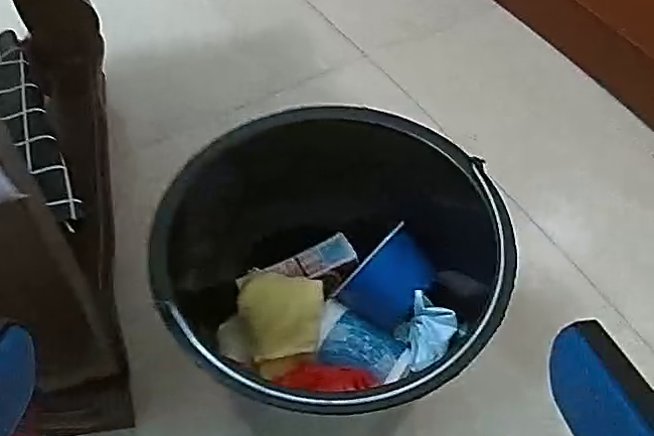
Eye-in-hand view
**Question:** quick q: the trash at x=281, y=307 or the black bucket at x=292, y=180, which is smaller in real life?
**Answer:** The trash.

**Question:** Relative to the trash, is the black bucket at x=292, y=180 up or down in the image?
**Answer:** Up.

